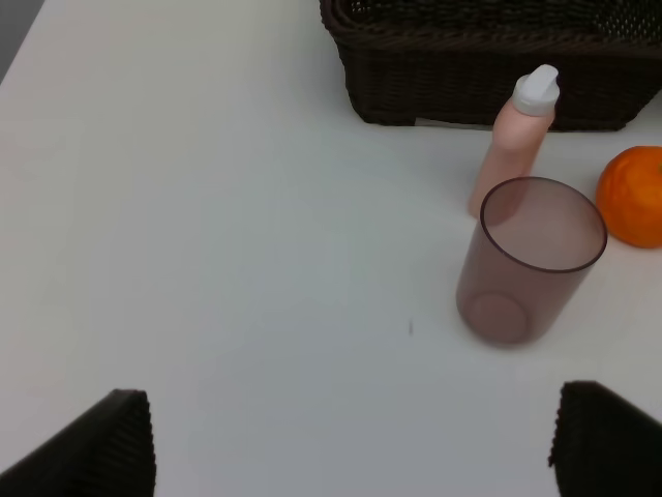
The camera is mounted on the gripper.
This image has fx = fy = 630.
In the photo, the dark brown basket @ (447, 61) is found to the right of the gripper.
The pink bottle @ (522, 123) sits 32 centimeters from the gripper's fingertips.
The along-axis distance from the fingertips to the orange @ (628, 196) works out to 31 centimeters.
